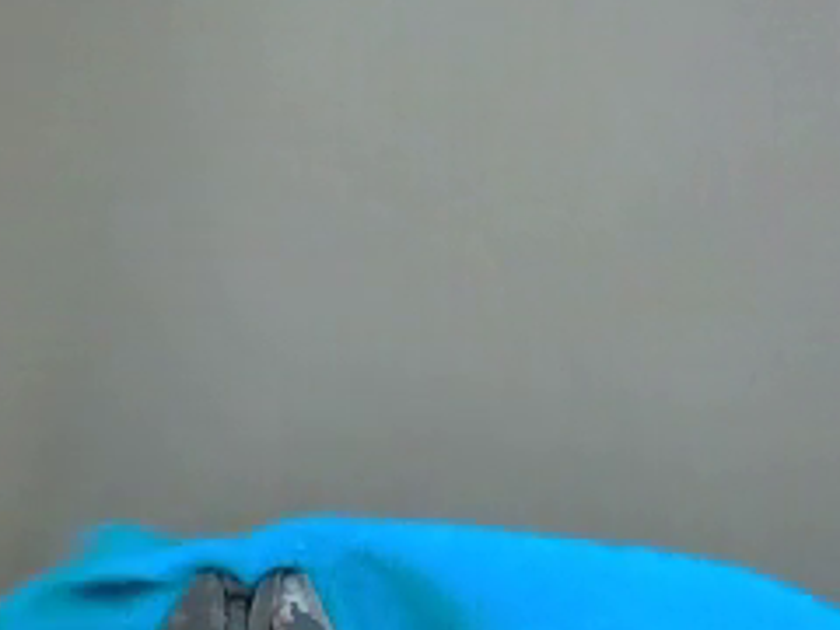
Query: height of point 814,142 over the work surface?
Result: 0.00 m
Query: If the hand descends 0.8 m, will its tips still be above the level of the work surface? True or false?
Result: False
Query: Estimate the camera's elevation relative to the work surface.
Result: 0.47 m
